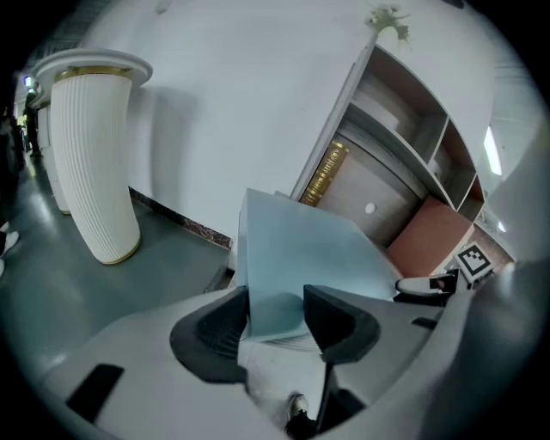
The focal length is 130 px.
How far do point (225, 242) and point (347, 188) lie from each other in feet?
2.125

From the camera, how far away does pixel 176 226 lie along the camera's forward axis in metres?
0.692

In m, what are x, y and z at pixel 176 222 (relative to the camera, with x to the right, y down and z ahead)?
(-0.600, 0.001, 0.696)

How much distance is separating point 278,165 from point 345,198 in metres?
0.292

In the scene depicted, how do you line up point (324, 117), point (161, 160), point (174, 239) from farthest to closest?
point (174, 239)
point (161, 160)
point (324, 117)

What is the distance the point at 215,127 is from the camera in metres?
0.409

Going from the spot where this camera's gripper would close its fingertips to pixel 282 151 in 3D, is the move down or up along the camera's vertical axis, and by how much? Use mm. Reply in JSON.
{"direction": "up", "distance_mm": 304}

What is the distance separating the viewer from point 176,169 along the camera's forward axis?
20.63 inches

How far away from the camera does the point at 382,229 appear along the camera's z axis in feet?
1.629

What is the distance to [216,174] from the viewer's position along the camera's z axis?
507 mm

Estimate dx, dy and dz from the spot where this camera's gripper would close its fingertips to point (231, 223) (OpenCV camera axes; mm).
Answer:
(-213, -44, 510)

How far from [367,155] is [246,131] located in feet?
1.443

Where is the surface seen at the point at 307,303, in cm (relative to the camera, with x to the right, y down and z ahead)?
(2.5, 6.0, 8.4)

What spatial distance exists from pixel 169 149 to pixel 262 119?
0.471 m

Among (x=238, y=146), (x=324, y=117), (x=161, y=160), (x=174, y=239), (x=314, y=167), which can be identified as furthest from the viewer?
(x=174, y=239)

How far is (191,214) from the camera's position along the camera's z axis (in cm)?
64.1

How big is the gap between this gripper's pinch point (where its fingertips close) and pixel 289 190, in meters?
0.423

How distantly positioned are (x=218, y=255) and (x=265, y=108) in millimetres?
704

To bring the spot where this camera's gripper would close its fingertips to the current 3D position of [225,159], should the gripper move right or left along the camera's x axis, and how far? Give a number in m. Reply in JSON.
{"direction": "left", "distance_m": 0.198}

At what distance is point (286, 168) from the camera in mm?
453

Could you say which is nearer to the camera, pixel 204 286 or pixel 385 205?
pixel 385 205

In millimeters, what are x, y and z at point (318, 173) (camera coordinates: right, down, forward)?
(111, -120, 296)

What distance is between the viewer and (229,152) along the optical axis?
0.454m

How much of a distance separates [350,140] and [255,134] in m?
0.326

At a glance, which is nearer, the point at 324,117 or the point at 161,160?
the point at 324,117

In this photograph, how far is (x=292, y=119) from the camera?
363 mm
